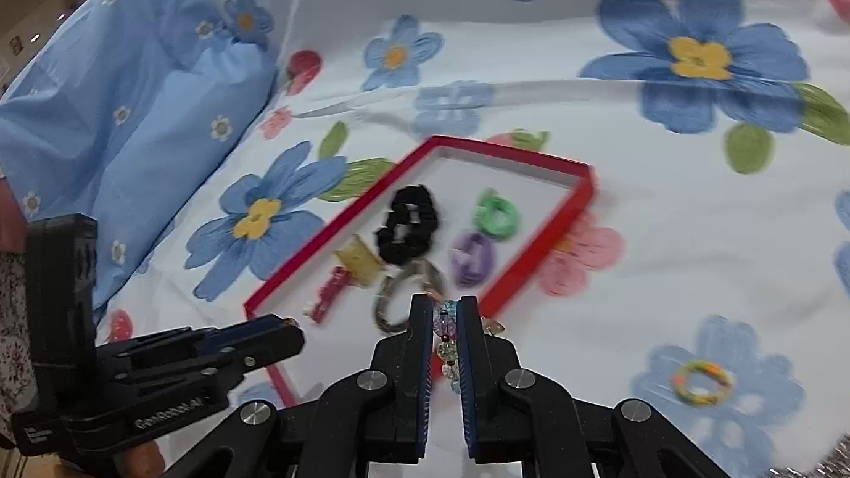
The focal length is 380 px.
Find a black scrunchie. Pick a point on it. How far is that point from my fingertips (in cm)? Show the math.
Where the fingertips would meet: pixel (442, 312), depth ~ 12.9 cm
Black scrunchie: pixel (412, 203), depth ~ 37.5 cm
Ahead = object depth - fingertip depth = 37.5 - 12.9 = 24.6 cm
Right of the fingertips ~ -2.7 cm
Down from the fingertips ~ -4.1 cm
Distance = sqrt(ahead**2 + right**2 + down**2) = sqrt(24.6**2 + (-2.7)**2 + (-4.1)**2) = 25.1 cm
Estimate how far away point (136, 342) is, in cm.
17.6
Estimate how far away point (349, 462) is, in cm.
5.1
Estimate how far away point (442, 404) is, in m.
0.22
